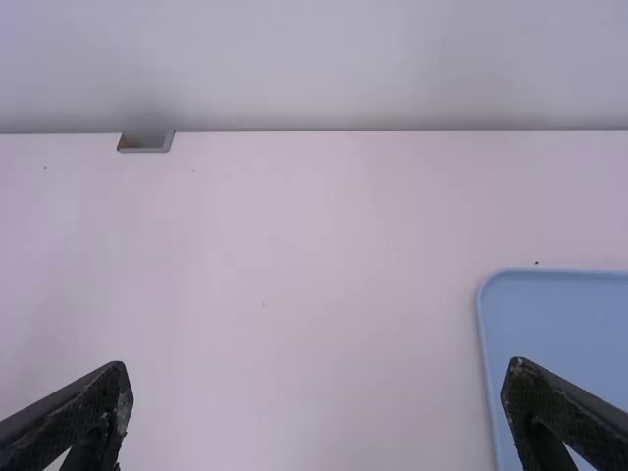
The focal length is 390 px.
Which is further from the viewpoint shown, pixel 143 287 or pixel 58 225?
pixel 58 225

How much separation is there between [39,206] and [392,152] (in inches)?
15.24

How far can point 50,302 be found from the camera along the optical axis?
35.8cm

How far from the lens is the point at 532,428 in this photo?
0.271 ft

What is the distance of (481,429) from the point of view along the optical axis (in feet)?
0.94

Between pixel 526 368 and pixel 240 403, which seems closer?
pixel 526 368

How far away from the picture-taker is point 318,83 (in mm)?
414

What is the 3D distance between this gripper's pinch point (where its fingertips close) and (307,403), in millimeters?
230

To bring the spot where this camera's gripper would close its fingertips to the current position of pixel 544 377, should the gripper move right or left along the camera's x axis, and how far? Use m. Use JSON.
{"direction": "right", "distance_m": 0.047}

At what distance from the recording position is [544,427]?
7.9 centimetres

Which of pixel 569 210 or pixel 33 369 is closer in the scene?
pixel 33 369

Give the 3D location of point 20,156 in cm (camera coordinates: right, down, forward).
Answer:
(-34.9, -9.9, 45.0)

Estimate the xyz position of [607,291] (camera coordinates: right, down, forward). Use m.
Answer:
(0.253, 0.045, 0.330)

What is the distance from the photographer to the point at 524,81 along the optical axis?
398 mm

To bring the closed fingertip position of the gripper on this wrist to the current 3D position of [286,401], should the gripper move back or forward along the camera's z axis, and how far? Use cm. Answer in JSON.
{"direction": "forward", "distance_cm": 21.1}

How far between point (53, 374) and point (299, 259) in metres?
0.23

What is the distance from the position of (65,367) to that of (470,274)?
365 millimetres

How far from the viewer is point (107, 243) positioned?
0.39m

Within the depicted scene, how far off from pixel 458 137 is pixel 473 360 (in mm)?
243

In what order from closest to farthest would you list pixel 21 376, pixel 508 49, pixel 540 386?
pixel 540 386 < pixel 21 376 < pixel 508 49

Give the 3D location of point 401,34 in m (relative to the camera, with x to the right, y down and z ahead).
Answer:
(0.082, -0.194, 0.361)

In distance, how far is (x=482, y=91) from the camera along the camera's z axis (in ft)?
1.35

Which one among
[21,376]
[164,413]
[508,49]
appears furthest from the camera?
[508,49]

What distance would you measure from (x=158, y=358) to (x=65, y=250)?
0.16 metres

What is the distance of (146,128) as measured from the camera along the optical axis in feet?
1.57

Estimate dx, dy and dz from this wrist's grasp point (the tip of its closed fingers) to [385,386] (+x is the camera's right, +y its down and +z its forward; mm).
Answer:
(55, 82, 212)

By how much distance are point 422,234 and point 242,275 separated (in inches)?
6.90
